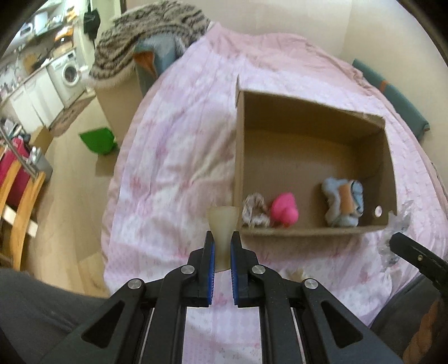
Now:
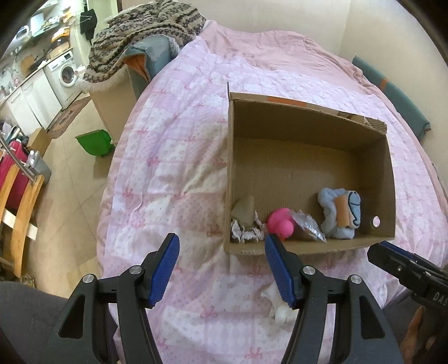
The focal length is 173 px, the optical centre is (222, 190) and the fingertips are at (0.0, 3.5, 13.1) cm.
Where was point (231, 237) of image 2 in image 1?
[242, 223]
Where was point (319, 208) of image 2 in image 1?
[323, 197]
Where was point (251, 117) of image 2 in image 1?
[260, 110]
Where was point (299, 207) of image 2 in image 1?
[304, 195]
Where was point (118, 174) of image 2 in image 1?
[126, 164]
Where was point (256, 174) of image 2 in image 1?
[264, 164]
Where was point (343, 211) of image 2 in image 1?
[346, 199]
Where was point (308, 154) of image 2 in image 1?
[312, 147]
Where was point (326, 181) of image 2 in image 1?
[330, 172]
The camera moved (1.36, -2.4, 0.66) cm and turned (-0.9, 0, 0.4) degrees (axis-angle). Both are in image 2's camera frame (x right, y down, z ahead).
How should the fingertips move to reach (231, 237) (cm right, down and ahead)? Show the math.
Same point in image 1: (242, 223)
Lens distortion: too large to triangulate
Depth ≈ 22.3 cm
Right of the camera ≈ 1.3 cm
Down from the camera ≈ 6.3 cm
Offset = (right, down, depth) - fingertips = (1.3, 6.3, 22.3) - (0.0, 3.5, 13.1) = (1.3, 2.8, 9.2) cm
Between the fingers? no
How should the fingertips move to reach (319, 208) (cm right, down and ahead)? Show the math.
Same point in image 1: (323, 197)
Lens distortion: too large to triangulate
Depth ≈ 27.0 cm
Right of the camera ≈ 17.2 cm
Down from the camera ≈ 3.2 cm
Offset = (right, down, depth) - fingertips = (17.2, 3.2, 27.0) - (0.0, 3.5, 13.1) = (17.2, -0.3, 13.9) cm
Between the fingers? no
